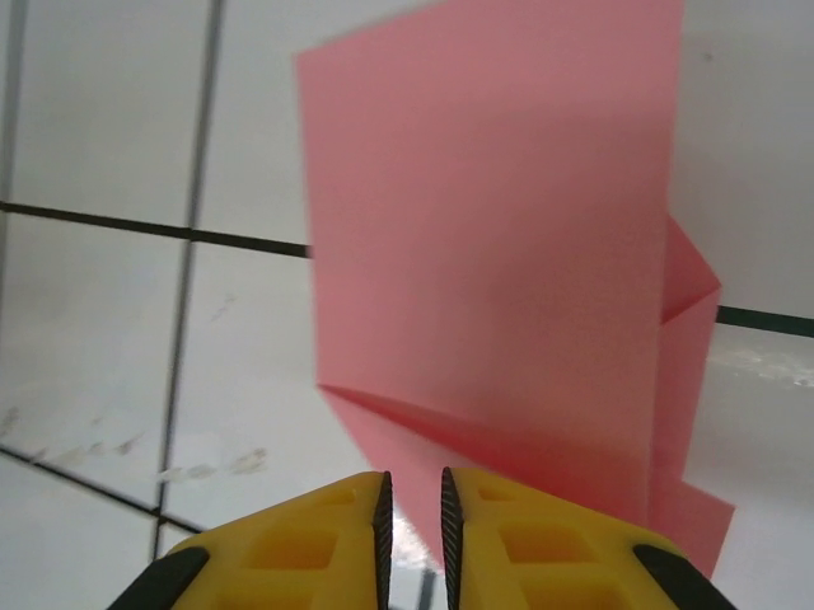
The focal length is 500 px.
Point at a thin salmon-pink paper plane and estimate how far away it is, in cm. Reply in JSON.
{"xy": [515, 301], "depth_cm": 11.6}
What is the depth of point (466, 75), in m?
0.124
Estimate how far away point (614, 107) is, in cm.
11.0
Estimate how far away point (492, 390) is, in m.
0.121
